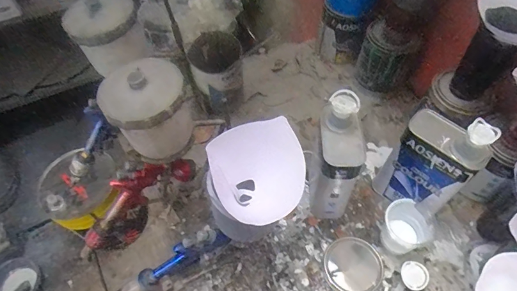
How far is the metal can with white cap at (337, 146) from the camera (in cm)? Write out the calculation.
Edge pixels: (351, 90), (328, 218)
Real span ≈ 20.9 cm
Span in pixels = √((351 − 328)² + (218 − 90)²) = 130 px
Focal length ≈ 360 px
Distance from the camera = focal length × real span ÷ span in pixels = 360 × 20.9 ÷ 130 = 57.9 cm
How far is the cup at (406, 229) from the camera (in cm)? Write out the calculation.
Edge pixels: (404, 198), (404, 254)
Real span ≈ 9.1 cm
Span in pixels = 254 − 198 = 56 px
Distance from the camera = focal length × real span ÷ span in pixels = 360 × 9.1 ÷ 56 = 58.5 cm
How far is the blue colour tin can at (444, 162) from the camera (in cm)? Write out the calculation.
Edge pixels: (481, 117), (422, 213)
Real span ≈ 18.1 cm
Span in pixels = √((481 − 422)² + (213 − 117)²) = 113 px
Distance from the camera = focal length × real span ÷ span in pixels = 360 × 18.1 ÷ 113 = 57.7 cm
